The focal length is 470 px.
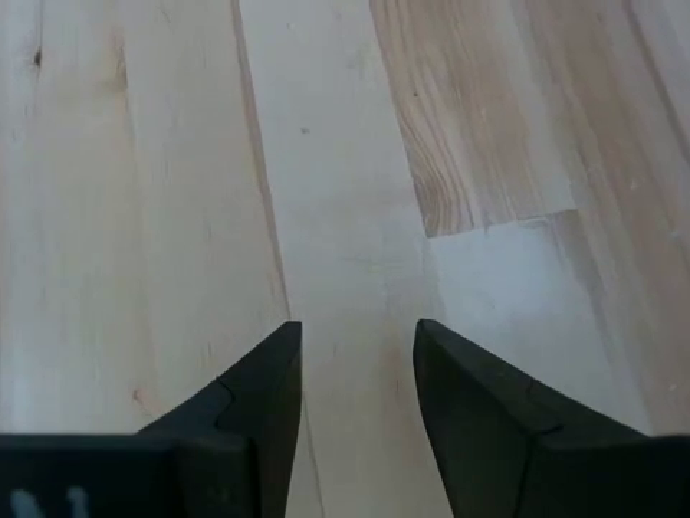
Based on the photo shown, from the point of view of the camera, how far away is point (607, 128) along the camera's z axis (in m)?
0.14

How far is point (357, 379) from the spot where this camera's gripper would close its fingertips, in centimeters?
2.6

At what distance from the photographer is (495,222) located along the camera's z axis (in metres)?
0.14

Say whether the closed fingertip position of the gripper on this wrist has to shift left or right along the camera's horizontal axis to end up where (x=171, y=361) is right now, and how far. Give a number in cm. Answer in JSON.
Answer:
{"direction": "left", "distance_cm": 5.6}

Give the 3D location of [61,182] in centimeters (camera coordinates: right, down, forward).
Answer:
(-9.6, -2.6, 15.3)

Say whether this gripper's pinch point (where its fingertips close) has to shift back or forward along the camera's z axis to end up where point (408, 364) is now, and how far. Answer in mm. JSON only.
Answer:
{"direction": "forward", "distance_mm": 22}

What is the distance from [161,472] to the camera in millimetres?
34

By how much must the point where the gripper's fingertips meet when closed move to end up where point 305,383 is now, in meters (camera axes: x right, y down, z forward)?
(-0.016, 0.016, 0.023)

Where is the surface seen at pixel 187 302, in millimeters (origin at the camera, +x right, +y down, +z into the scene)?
(-48, 13, 140)

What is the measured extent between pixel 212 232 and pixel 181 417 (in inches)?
3.60

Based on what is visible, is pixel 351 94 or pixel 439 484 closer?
pixel 439 484

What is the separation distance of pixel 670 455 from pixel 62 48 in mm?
203

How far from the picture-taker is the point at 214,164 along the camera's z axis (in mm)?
150

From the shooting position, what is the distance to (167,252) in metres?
0.14

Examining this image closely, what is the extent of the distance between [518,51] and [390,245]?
0.07 m

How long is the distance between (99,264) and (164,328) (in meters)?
0.03

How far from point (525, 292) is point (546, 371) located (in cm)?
2.2

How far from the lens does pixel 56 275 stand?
14.5 centimetres

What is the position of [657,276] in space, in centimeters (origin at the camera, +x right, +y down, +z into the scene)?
(8.5, 0.5, 13.2)

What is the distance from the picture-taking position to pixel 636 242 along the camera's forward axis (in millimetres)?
134

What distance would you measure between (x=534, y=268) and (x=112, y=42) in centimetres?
16.1

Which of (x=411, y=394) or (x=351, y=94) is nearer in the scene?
(x=411, y=394)

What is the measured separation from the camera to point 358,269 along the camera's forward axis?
0.454 ft

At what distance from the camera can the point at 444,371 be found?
0.09 m
